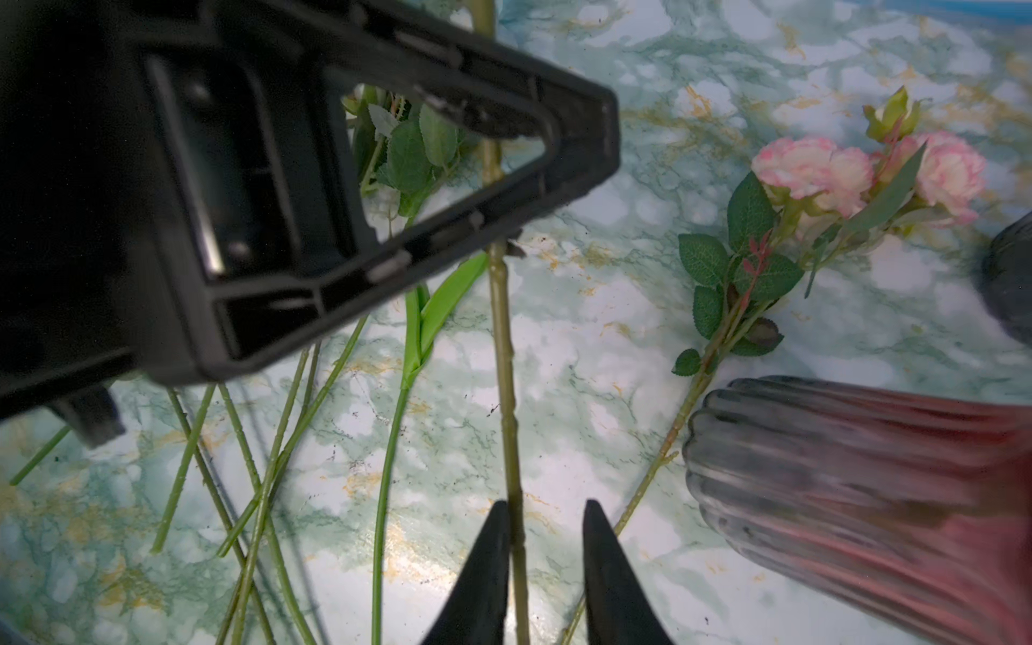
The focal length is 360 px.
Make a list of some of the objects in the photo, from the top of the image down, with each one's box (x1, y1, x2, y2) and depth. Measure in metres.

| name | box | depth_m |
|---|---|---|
| pink artificial flower | [879, 131, 986, 226] | 0.219 |
| pink artificial flower | [752, 137, 873, 218] | 0.234 |
| green flower stem | [770, 198, 812, 247] | 0.243 |
| green flower stem | [561, 336, 720, 645] | 0.252 |

